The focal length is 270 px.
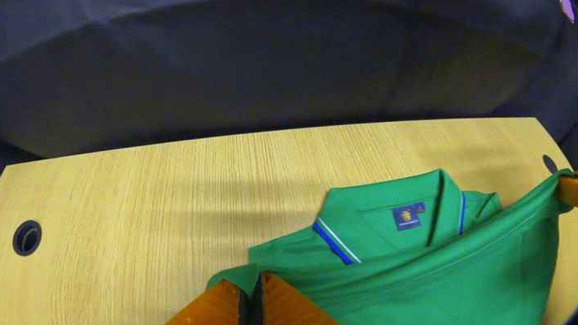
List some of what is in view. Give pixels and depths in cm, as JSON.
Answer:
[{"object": "collar", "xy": [386, 217], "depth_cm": 23.5}, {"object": "shirt", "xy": [443, 295], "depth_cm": 17.6}]

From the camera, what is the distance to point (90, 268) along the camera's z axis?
0.179m

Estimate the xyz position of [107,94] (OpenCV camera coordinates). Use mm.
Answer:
(-183, -83, 213)

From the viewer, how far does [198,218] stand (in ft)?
0.744

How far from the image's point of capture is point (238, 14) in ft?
0.609

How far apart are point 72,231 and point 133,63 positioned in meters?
0.215

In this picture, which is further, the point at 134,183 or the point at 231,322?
the point at 134,183

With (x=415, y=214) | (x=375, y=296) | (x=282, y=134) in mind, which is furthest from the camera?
(x=282, y=134)

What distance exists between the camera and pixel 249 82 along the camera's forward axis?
0.243 metres

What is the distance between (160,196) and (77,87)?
0.165 metres

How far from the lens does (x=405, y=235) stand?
224 mm

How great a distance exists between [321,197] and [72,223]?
277mm

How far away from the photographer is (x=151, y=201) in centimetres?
23.4

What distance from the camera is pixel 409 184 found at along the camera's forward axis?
0.840 feet

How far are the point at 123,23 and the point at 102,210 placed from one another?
0.715 feet

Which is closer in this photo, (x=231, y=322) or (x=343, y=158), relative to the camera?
(x=231, y=322)

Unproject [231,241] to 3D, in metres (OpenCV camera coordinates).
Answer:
(-0.049, 0.080, 0.216)

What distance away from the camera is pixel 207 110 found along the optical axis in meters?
0.261
